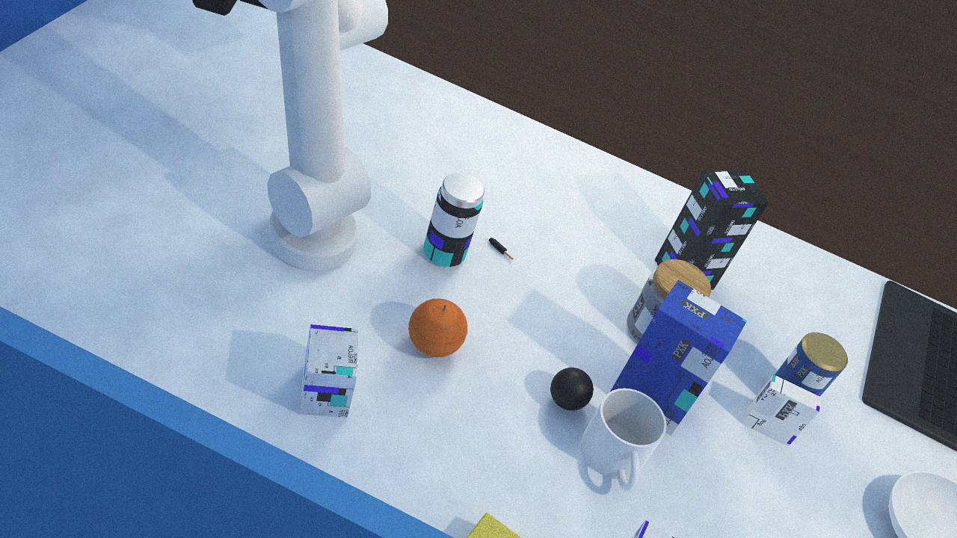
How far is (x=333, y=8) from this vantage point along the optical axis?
3.517 ft

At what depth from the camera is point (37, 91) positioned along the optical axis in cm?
138.2

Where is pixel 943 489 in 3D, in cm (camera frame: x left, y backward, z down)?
(-63.2, -122.7, 29.9)

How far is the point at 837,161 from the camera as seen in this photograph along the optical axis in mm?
3039

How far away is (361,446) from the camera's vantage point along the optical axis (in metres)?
1.093

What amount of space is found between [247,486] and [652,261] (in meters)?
1.015

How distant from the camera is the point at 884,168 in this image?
3081mm

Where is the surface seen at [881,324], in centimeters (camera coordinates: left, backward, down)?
(-64.9, -145.4, 9.0)

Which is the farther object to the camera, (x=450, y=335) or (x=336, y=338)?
(x=450, y=335)

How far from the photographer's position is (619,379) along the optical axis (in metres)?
1.208

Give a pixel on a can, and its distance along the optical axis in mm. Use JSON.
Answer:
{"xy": [814, 363], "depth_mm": 1204}

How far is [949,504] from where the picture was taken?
1.225 meters

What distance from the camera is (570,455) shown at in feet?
3.792

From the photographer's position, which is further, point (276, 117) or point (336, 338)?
point (276, 117)

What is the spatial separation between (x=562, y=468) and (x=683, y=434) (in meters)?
0.192

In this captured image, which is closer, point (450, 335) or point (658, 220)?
point (450, 335)

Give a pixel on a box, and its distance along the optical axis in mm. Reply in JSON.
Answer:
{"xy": [329, 370], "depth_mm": 1051}

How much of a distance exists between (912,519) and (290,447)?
825 millimetres

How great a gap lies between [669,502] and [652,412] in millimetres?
115
